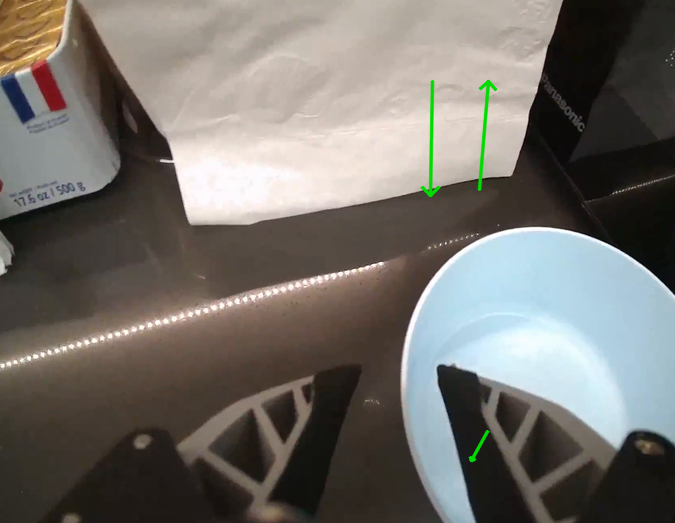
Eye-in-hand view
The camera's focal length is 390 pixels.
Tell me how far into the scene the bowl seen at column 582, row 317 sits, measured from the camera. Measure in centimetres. Approximately 15.1 cm
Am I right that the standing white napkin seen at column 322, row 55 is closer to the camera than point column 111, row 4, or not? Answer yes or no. No
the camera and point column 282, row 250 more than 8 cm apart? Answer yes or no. Yes
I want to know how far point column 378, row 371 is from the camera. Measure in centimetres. Approximately 15.1 cm
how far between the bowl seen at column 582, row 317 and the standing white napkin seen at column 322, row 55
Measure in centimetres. Approximately 14.7 cm
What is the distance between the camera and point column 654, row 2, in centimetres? Approximately 13.0 cm
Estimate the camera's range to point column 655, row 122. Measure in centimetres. Approximately 15.3 cm
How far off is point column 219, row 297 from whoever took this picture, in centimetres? Approximately 15.9 cm
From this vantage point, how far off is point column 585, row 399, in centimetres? Approximately 14.7 cm
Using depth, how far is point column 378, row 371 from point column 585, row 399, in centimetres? Approximately 9.0 cm
